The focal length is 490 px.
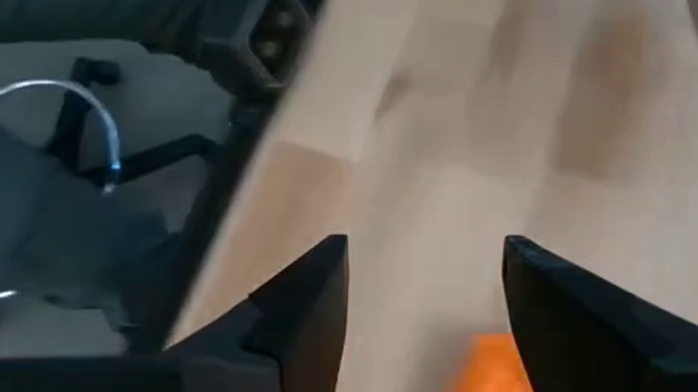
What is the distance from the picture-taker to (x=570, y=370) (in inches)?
2.94

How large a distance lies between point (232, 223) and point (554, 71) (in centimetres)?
17.8

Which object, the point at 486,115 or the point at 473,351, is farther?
the point at 486,115

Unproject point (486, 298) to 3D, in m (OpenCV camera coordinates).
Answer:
(0.061, 0.045, 0.212)

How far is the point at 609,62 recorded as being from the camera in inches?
9.03

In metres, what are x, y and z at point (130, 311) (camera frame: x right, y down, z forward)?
(-0.105, 0.055, 0.246)

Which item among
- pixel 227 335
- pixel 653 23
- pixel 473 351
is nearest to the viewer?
pixel 227 335

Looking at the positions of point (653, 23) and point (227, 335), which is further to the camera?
point (653, 23)

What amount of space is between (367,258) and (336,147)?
0.192 ft

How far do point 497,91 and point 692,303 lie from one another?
126 millimetres

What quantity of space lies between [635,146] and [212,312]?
21.2 centimetres

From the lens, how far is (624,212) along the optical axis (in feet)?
0.69

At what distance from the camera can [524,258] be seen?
0.09 meters

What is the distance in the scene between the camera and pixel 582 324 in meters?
0.07

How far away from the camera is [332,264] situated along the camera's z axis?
0.09 m

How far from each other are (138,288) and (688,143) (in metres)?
0.27

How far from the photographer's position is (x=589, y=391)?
0.07 m

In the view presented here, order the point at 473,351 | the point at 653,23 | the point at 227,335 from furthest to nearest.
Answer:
the point at 653,23, the point at 473,351, the point at 227,335

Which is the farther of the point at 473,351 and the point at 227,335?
the point at 473,351

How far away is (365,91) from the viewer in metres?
0.25

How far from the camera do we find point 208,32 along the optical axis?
0.729ft

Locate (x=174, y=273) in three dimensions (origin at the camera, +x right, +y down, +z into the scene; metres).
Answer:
(-0.084, 0.037, 0.247)

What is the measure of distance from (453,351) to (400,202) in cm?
7.1
